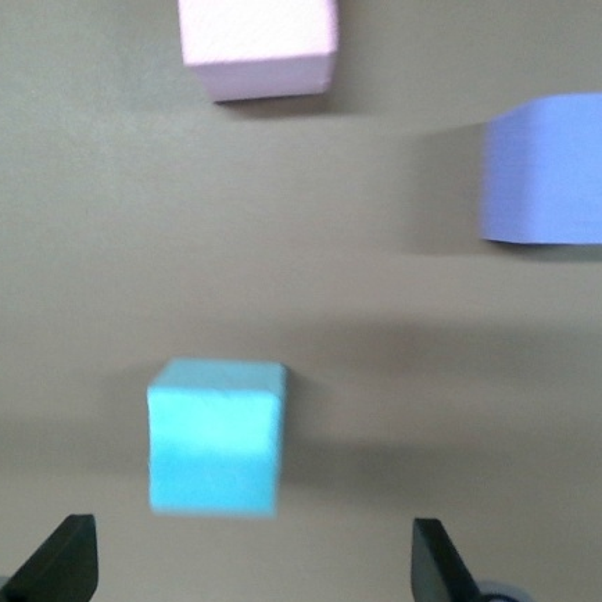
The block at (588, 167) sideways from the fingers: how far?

Right by 13.3 cm

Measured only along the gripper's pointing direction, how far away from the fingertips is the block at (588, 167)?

6.9 cm

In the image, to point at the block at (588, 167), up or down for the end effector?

Up

